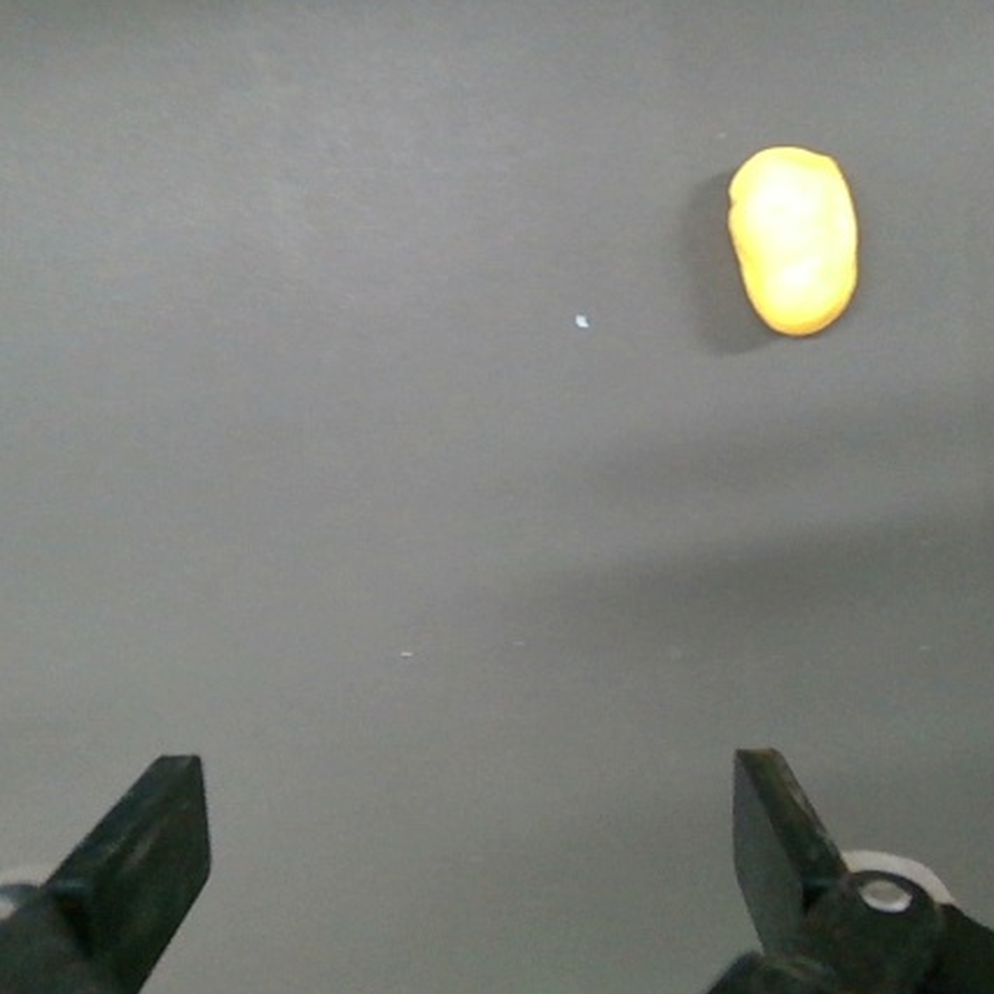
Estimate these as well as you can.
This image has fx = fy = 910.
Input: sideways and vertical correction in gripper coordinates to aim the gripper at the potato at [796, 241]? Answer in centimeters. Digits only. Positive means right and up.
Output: [+13.9, +14.8]
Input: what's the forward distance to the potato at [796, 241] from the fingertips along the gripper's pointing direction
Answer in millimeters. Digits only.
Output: 289
